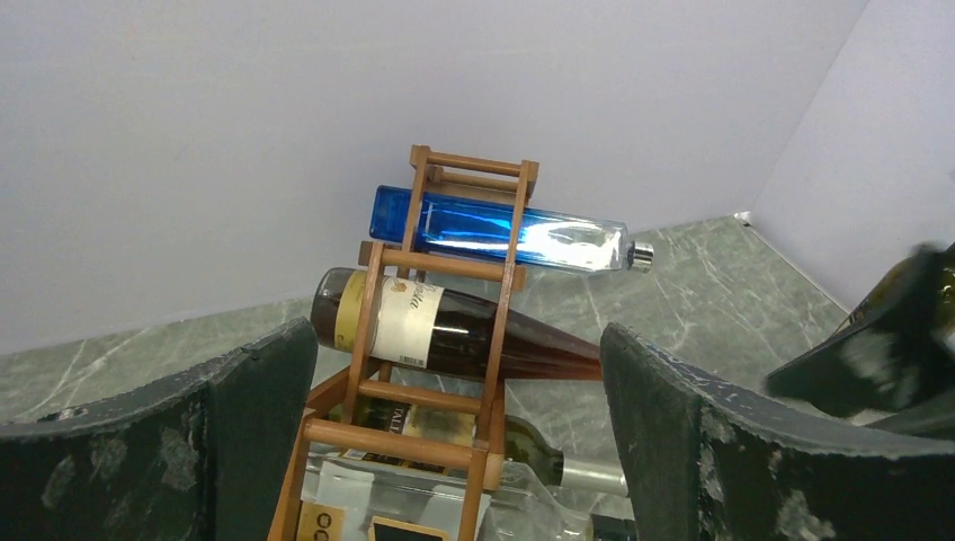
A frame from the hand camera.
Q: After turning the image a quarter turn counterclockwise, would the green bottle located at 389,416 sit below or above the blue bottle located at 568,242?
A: Below.
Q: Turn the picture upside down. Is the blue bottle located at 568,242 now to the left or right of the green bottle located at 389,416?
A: Left.
